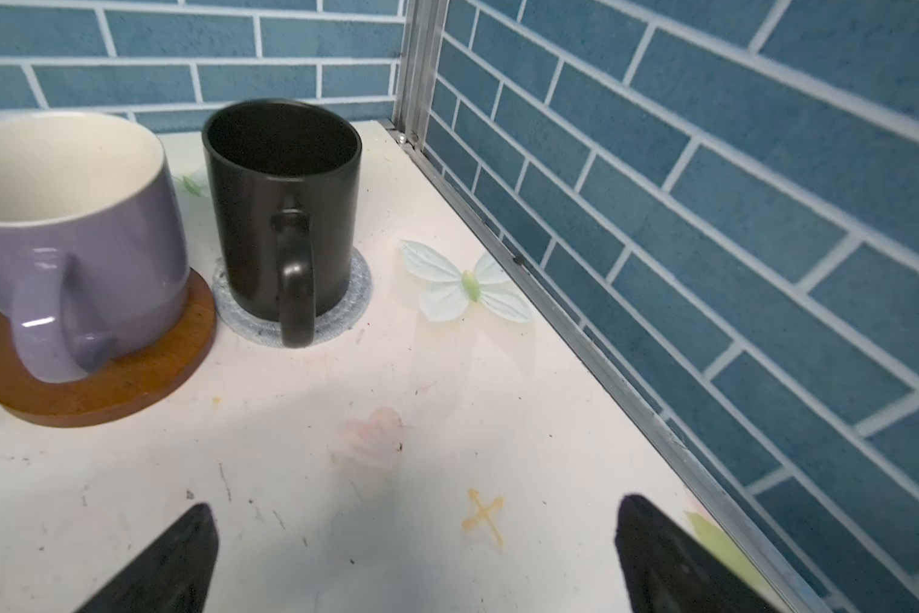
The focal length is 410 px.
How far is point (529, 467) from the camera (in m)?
0.226
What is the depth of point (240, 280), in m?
0.241
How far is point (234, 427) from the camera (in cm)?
21.3
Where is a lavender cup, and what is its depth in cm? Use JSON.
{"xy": [74, 233], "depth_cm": 15.9}
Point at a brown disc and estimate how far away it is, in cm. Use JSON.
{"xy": [123, 390], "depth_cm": 20.6}
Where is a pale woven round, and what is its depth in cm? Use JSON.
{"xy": [354, 285], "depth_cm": 29.0}
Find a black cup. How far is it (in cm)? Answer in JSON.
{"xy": [280, 207], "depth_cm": 20.0}
